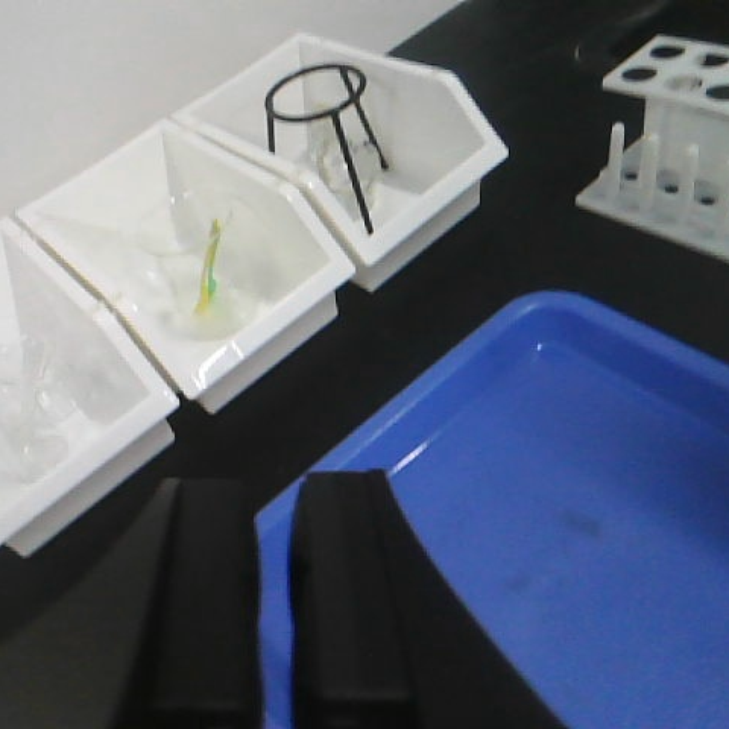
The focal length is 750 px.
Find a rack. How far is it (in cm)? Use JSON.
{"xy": [690, 128], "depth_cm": 52.1}
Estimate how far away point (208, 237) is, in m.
0.534
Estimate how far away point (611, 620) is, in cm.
38.9
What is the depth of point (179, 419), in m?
0.565
